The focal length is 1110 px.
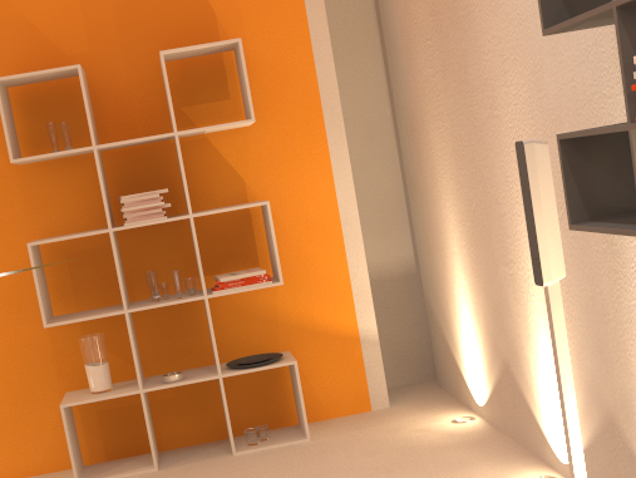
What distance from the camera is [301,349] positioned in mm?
5888

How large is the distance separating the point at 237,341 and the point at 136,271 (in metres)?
0.65

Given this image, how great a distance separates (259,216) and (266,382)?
0.88 m

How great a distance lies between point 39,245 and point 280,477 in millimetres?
1794

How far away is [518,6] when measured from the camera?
397 cm

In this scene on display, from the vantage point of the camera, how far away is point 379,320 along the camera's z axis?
254 inches

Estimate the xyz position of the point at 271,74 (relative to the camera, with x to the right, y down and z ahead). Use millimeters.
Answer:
(-241, -843, 5805)

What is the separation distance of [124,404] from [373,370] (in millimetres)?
1333

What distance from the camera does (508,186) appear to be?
174 inches

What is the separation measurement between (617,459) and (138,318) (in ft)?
9.32

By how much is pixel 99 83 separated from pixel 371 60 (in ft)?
5.21

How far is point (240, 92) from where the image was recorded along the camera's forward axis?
5.79 m

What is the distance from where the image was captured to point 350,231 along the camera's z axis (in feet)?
19.4

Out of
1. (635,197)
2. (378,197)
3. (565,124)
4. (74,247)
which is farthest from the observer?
(378,197)

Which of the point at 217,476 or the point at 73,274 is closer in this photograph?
the point at 217,476

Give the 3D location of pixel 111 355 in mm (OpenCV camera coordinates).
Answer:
(-1082, 609, 5755)

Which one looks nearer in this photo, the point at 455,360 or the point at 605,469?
the point at 605,469

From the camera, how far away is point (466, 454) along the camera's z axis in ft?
15.8

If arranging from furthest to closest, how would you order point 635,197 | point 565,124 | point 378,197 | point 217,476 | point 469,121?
point 378,197
point 217,476
point 469,121
point 565,124
point 635,197

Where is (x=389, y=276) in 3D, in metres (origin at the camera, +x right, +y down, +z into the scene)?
(0.41, 0.22, 6.45)

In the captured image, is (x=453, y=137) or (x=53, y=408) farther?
(x=53, y=408)

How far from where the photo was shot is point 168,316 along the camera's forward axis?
579 centimetres

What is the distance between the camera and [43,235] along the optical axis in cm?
568
